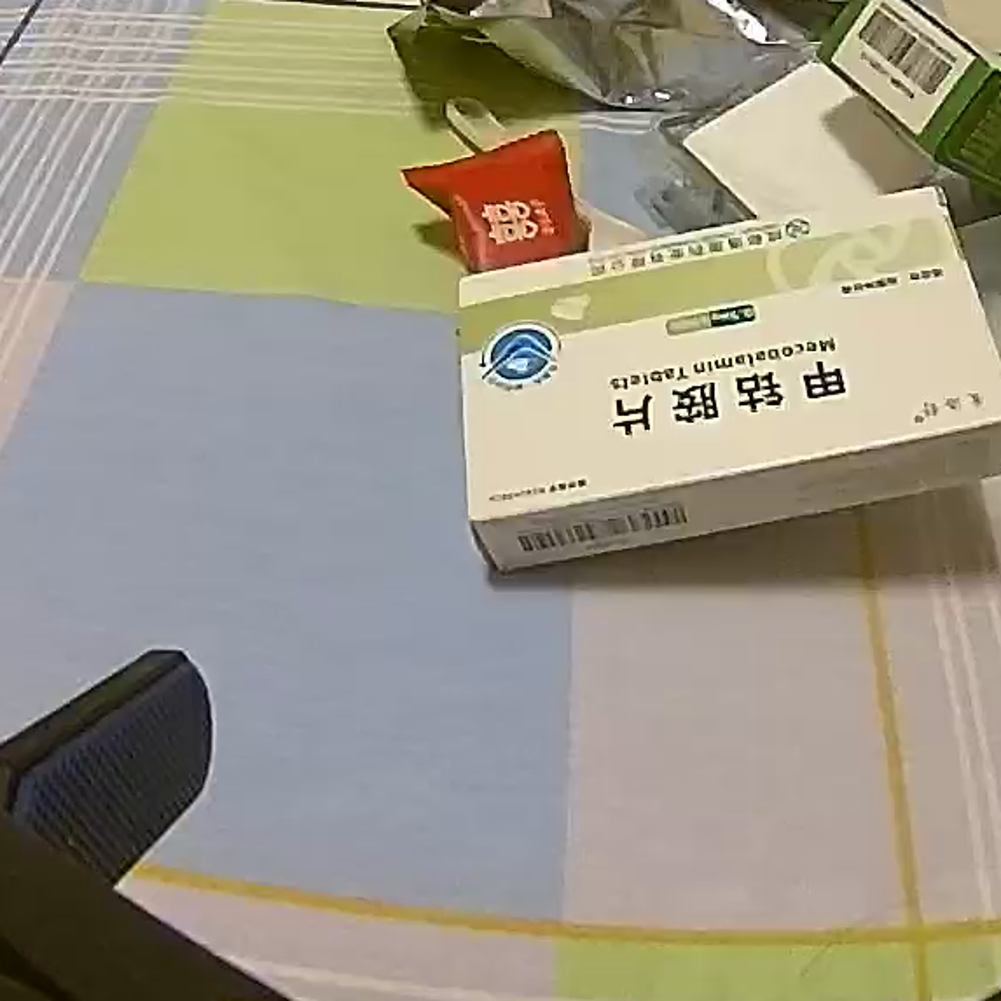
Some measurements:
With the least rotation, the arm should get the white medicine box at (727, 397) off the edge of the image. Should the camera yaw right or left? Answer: Left
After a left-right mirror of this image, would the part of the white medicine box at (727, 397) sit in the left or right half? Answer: Left
